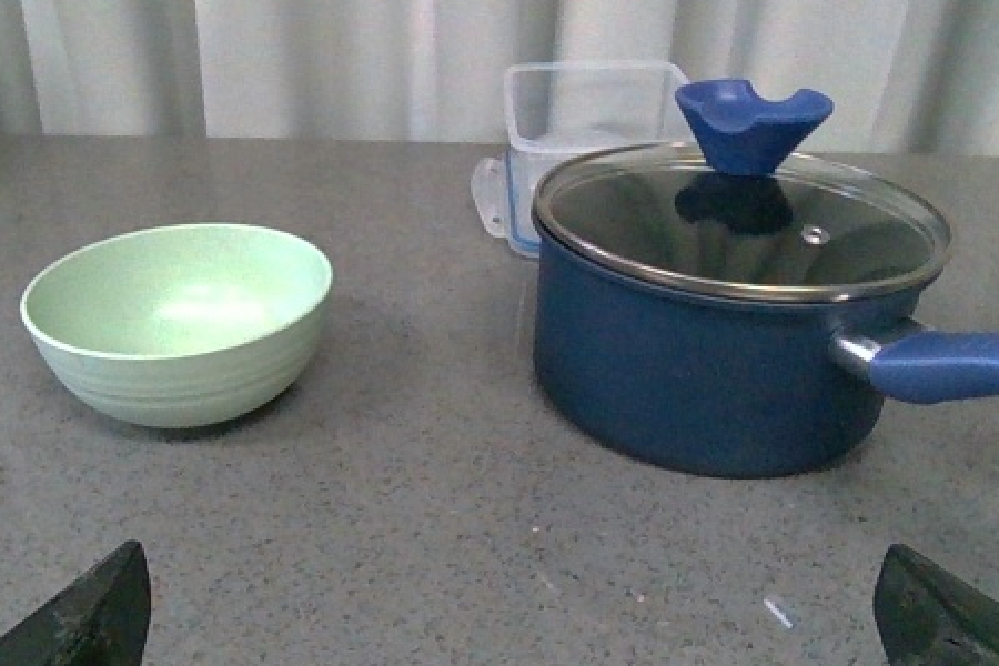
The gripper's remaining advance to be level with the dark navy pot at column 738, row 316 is 210 mm.
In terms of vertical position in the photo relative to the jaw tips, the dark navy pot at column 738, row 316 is further up.
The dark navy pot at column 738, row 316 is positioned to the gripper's right.
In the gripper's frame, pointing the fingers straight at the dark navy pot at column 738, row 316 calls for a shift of 105 mm to the right and 74 mm down.
